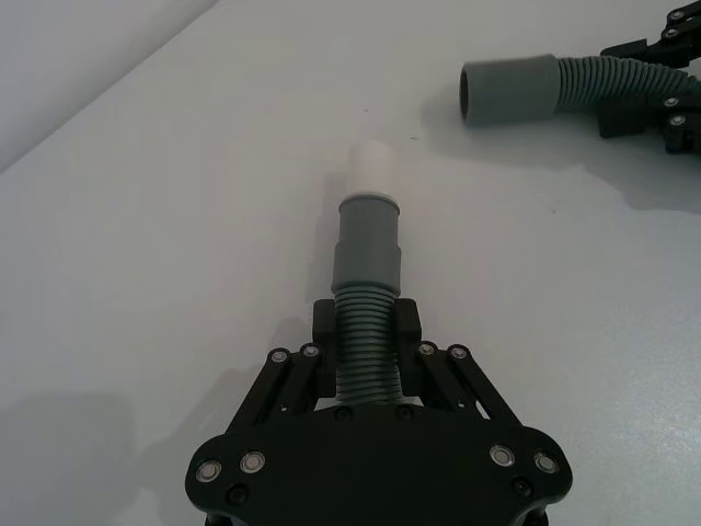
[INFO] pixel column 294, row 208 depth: 160 millimeters.
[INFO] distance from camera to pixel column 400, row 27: 205 millimeters.
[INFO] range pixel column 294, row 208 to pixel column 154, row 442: 88 millimeters.
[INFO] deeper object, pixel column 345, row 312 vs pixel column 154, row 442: Pixel column 345, row 312.
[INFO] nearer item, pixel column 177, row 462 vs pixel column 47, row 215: Pixel column 177, row 462.
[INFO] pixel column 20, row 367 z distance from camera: 130 millimeters.
